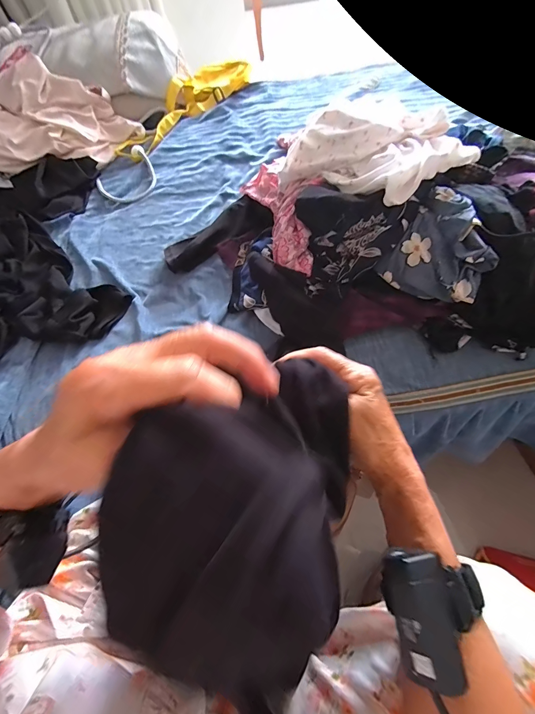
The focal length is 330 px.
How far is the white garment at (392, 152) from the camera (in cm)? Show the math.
Opposite edges: (296, 134), (475, 162)
Real size ≈ 25.1 cm
Size in the image = sqrt((475 - 296)^2 + (162 - 134)^2) = 181 px
Depth = focal length * real size / size in the image = 330 * 25.1 / 181 = 45.8 cm
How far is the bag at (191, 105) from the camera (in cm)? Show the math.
Opposite edges: (115, 154), (247, 62)
Real size ≈ 37.8 cm
Size in the image = sqrt((247 - 115)^2 + (154 - 62)^2) = 161 px
Depth = focal length * real size / size in the image = 330 * 37.8 / 161 = 77.5 cm
